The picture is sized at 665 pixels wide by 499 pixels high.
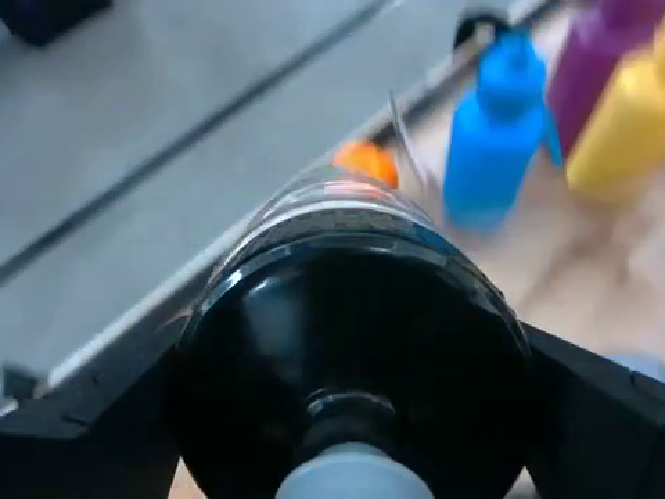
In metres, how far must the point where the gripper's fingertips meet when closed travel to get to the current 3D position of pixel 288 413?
0.03

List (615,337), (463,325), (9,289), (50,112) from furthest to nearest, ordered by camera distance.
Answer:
(50,112) > (9,289) > (615,337) > (463,325)

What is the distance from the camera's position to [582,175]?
45.9 cm

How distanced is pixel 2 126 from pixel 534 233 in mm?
2419

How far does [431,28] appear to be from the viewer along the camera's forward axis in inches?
77.57

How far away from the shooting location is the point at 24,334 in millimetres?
1468

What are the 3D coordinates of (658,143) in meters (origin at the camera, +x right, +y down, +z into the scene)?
(0.267, -0.087, 0.382)

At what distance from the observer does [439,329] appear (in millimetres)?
77

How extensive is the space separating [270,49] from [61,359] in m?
1.54

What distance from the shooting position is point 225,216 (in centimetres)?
159.6

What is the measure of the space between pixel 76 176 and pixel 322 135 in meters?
1.04

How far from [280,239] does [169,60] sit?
2319 mm

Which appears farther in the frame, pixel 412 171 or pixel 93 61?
pixel 93 61

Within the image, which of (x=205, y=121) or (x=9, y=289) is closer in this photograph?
(x=9, y=289)

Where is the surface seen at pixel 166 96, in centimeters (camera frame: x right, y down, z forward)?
(-74.1, -68.4, 196.4)

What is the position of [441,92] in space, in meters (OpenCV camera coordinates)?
(0.135, -0.196, 0.569)

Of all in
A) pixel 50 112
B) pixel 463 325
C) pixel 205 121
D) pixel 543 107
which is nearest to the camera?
pixel 463 325

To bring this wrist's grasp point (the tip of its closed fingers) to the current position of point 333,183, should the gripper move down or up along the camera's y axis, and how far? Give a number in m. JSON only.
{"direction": "up", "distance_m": 0.039}

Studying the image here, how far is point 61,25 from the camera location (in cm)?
223.8

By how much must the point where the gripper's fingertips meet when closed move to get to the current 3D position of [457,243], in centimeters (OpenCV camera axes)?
(12.5, -2.6, 36.1)

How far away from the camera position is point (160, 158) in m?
1.78

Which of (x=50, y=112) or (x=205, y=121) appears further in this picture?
(x=50, y=112)

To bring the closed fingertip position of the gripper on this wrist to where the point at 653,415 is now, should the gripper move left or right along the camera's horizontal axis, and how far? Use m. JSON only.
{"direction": "right", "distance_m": 0.041}

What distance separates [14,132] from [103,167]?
0.59 metres

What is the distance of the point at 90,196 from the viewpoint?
174.5cm

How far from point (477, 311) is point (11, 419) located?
7.2cm

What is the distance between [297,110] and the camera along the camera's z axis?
181.5 cm
